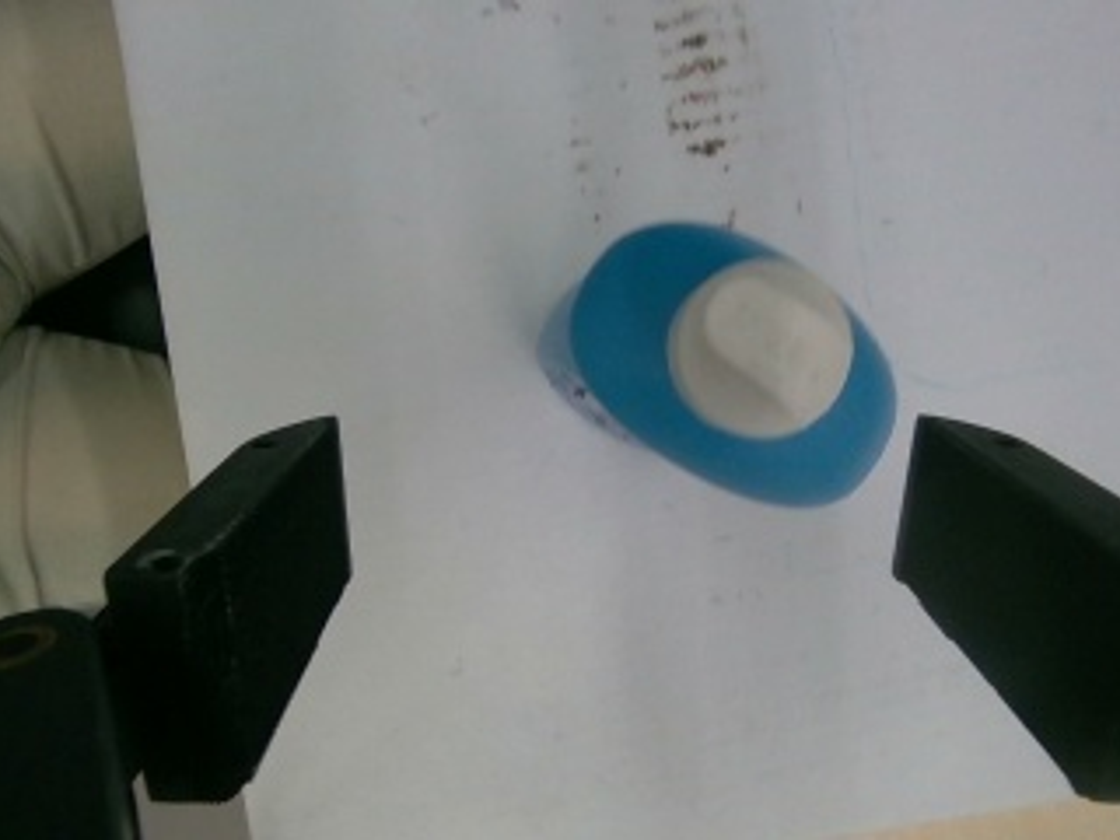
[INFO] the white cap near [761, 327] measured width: 33 mm
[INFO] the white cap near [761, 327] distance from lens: 141 mm
